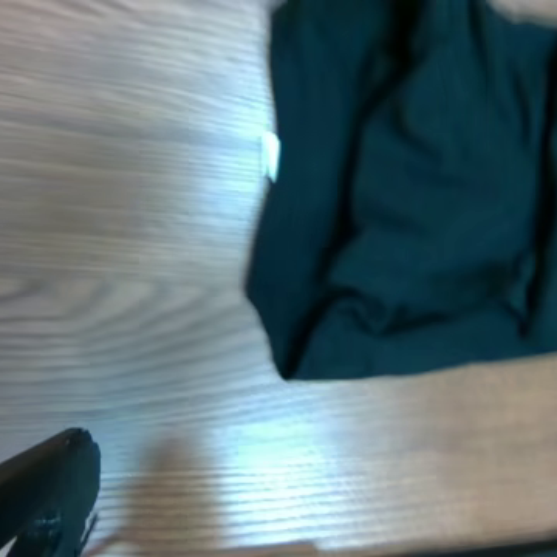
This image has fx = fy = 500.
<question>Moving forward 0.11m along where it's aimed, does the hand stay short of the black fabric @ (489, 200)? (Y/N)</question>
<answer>Y</answer>
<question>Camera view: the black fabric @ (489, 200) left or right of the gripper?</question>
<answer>right</answer>
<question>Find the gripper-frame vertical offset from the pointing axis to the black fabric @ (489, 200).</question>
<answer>0.028m down</answer>
